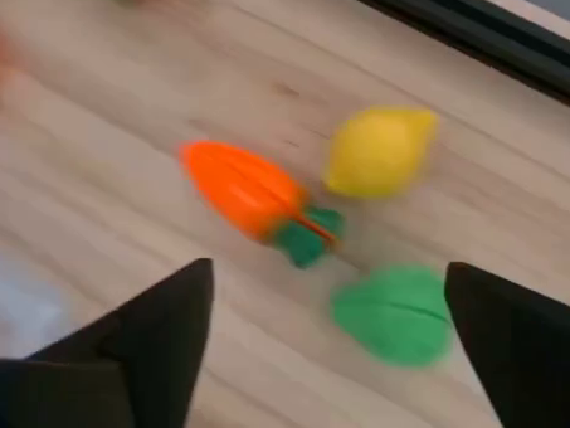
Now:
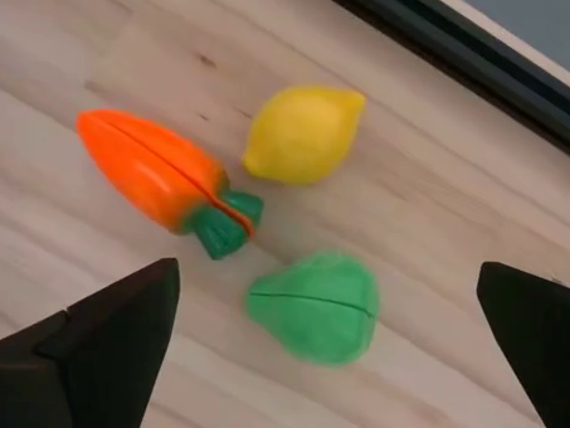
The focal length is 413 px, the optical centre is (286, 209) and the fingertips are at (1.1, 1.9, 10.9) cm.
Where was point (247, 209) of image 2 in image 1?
[326, 223]
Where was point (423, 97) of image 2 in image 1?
[493, 106]
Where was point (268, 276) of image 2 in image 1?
[348, 284]
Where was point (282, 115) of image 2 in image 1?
[352, 137]
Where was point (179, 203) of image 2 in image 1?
[267, 220]
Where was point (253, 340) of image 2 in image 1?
[337, 344]
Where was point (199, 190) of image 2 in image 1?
[285, 208]
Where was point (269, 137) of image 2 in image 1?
[344, 158]
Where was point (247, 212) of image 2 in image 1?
[326, 225]
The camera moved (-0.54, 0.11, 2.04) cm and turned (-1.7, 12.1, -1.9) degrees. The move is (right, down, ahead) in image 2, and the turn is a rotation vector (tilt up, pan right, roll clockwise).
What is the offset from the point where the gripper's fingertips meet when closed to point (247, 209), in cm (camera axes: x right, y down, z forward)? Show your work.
In image 1: (326, 223)
Lens distortion: small
Without the rotation = (326, 223) rotated by (1.7, -12.1, 1.9) degrees = (238, 211)
Parallax in x = 238 − 247 = -9 px, too small to triangulate
Depth ≈ 18.0 cm
Right of the camera = (x − centre x) × depth / focal length = (247 − 286) × 18.0 / 413 = -1.7 cm
Down from the camera = (y − centre y) × depth / focal length = (209 − 209) × 18.0 / 413 = 0.0 cm
From the fingertips = (right, down, depth) − fingertips = (-1.7, 0.0, 18.0) − (1.1, 1.9, 10.9) = (-2.8, -1.9, 7.1) cm
If I closed now, would that point be between the fingertips? no
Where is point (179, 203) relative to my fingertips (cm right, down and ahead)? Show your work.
In image 1: (267, 220)
Lens distortion: small
Without the rotation = (267, 220) rotated by (1.7, -12.1, 1.9) degrees = (177, 206)
Parallax in y = 206 − 203 = 3 px, too small to triangulate
Depth ≈ 17.4 cm
Right of the camera = (x − centre x) × depth / focal length = (179 − 286) × 17.4 / 413 = -4.5 cm
Down from the camera = (y − centre y) × depth / focal length = (203 − 209) × 17.4 / 413 = -0.3 cm
From the fingertips = (right, down, depth) − fingertips = (-4.5, -0.3, 17.4) − (1.1, 1.9, 10.9) = (-5.6, -2.2, 6.5) cm
If I closed now, would that point be between the fingertips? no
